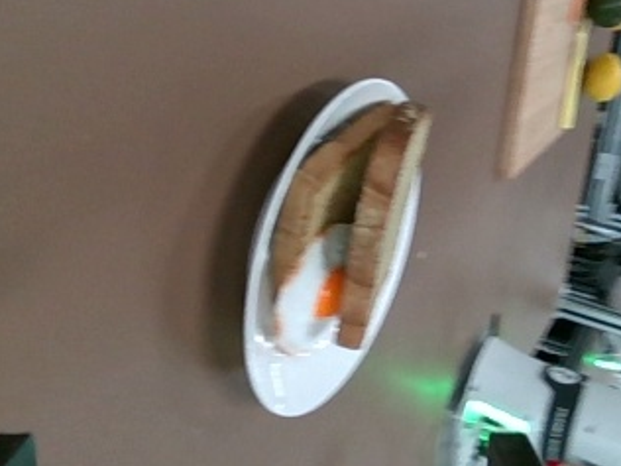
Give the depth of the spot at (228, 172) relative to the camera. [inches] 16.2 inches
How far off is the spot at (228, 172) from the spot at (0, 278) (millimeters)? 148 millimeters
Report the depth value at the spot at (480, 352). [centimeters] 107.6 centimeters
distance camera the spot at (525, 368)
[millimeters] 1055 millimeters
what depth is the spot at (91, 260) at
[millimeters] 336 millimeters
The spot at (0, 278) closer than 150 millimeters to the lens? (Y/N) N
